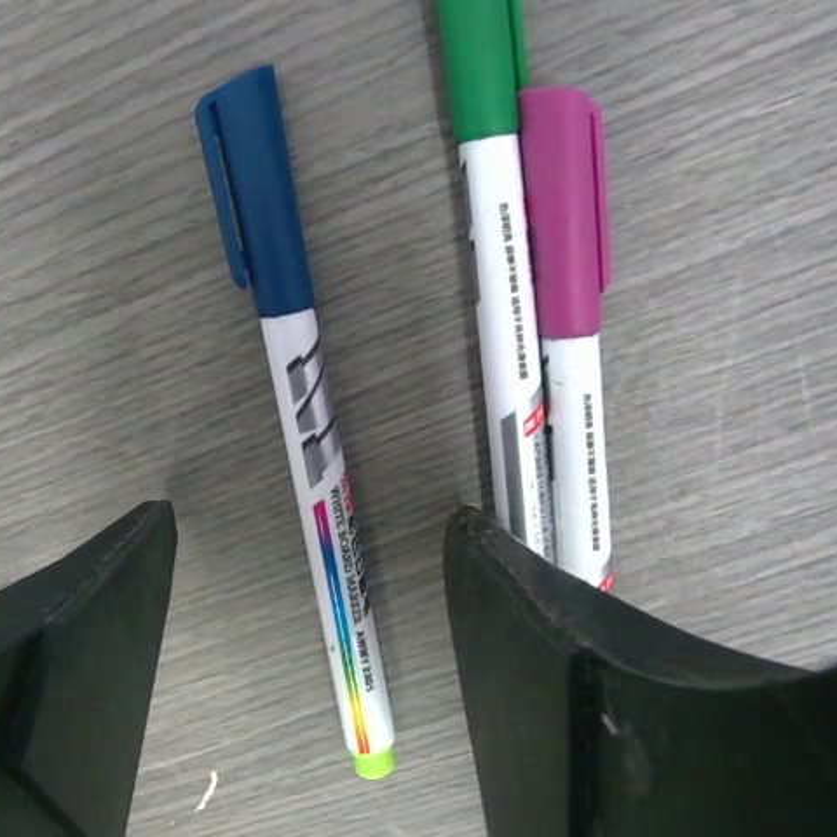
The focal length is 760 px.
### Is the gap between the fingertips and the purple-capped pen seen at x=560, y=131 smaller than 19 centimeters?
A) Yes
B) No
A

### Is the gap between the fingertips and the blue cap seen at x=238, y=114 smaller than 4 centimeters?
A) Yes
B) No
B

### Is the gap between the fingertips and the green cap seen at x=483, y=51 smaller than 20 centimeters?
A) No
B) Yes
B

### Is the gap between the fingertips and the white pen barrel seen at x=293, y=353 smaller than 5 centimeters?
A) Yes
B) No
A

